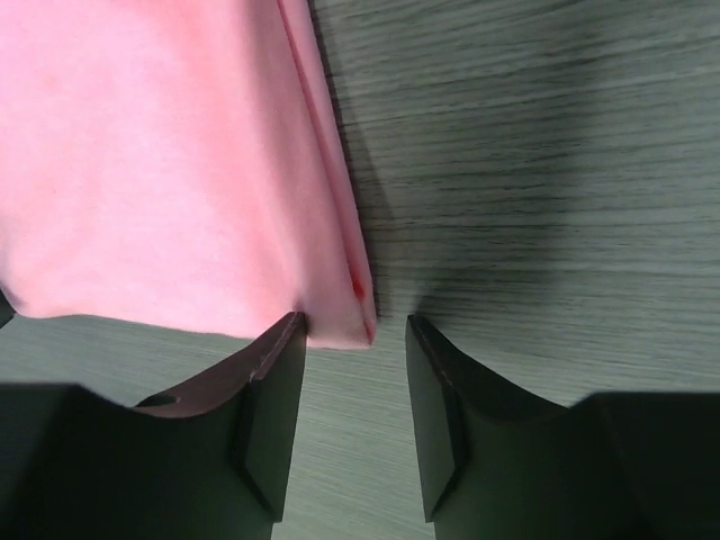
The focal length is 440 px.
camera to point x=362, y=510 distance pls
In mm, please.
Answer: 235 mm from the camera.
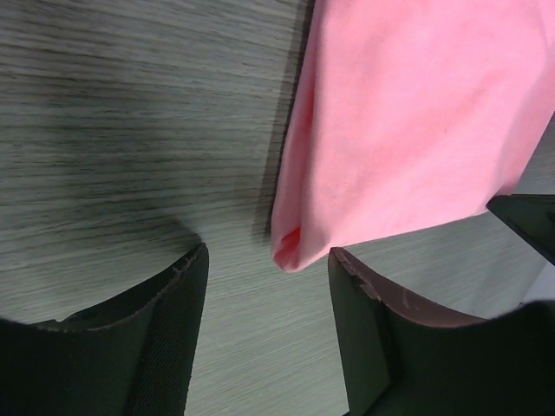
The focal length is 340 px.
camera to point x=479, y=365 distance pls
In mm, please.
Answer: 47 mm from the camera.
